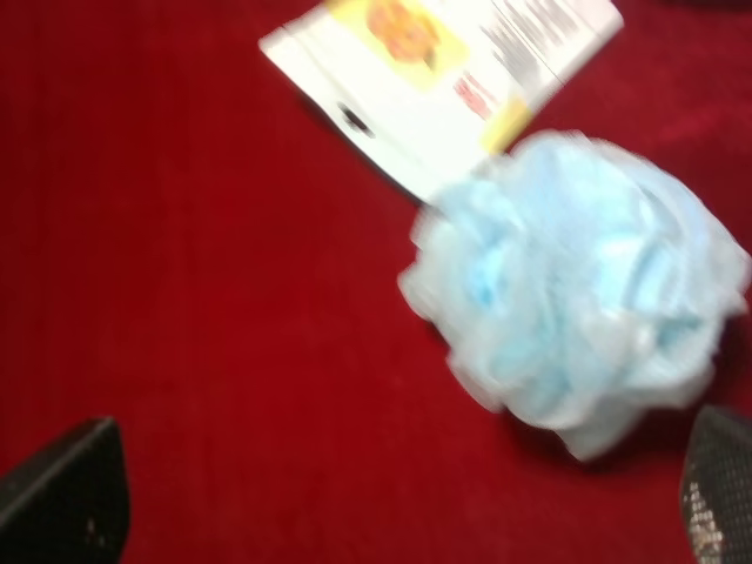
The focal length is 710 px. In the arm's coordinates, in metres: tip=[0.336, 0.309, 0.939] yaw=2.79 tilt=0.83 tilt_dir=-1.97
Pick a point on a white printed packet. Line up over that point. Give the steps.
White printed packet: at (447, 71)
Going straight down, the gripper lands at: (361, 553)
Error right in the image ≈ 0.049 m
Error up in the image ≈ 0.269 m
Image right, in the arm's axes = (cos(yaw), sin(yaw)) = (cos(2.79), sin(2.79)) = (-0.939, 0.344)
Image up, in the arm's axes = (-sin(yaw), cos(yaw)) = (-0.344, -0.939)
Move = error right × image right + error up × image up = 0.049 × (-0.939, 0.344) + 0.269 × (-0.344, -0.939) = (-0.139, -0.236) m
Goal = tip + move = (0.336, 0.309) + (-0.139, -0.236) = (0.197, 0.073) m
Distance to move = √((-0.139)² + (-0.236)²) = 0.274 m
Lined up to begin with (within 0.02 m)? 0.274 ≥ 0.02, so no
